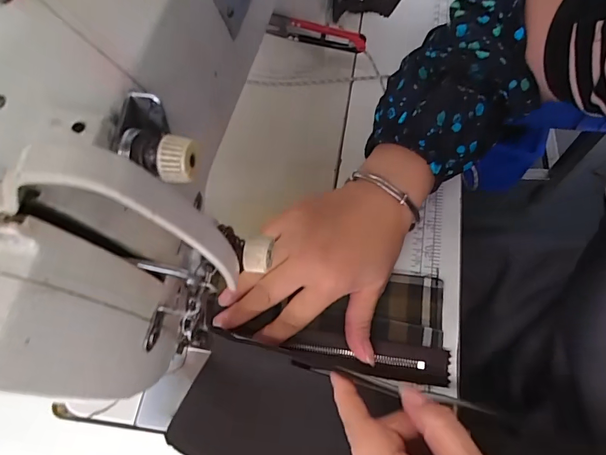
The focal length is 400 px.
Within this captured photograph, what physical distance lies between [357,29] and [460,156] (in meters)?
0.253

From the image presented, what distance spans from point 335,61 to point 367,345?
0.941 feet

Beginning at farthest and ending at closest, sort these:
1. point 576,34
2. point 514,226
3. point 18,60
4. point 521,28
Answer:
point 514,226 > point 521,28 > point 576,34 > point 18,60

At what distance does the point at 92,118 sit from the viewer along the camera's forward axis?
5.23 inches

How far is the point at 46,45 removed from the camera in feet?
0.468

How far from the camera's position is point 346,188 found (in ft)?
1.005

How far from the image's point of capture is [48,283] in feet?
0.412

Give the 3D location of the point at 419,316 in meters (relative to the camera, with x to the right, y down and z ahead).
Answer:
(0.092, 0.069, 0.309)

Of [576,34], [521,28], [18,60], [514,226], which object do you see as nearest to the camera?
[18,60]

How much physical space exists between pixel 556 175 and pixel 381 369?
93.9 centimetres

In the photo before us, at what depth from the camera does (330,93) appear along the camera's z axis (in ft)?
1.363

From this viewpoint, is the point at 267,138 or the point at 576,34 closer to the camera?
the point at 576,34

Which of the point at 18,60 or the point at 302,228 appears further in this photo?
the point at 302,228

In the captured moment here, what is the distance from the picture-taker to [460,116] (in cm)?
29.8

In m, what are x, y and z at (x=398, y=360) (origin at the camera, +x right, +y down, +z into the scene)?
(0.073, 0.100, 0.299)

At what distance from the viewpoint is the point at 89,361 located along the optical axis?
141 mm

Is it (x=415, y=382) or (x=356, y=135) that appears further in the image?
(x=356, y=135)

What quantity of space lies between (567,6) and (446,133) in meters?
0.134

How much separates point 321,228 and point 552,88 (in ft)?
0.785

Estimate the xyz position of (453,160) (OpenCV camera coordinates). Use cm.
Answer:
(11.6, -5.2, 30.4)

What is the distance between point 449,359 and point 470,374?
166mm

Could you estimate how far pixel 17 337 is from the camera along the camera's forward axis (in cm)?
11.8

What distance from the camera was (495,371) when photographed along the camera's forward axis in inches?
16.55
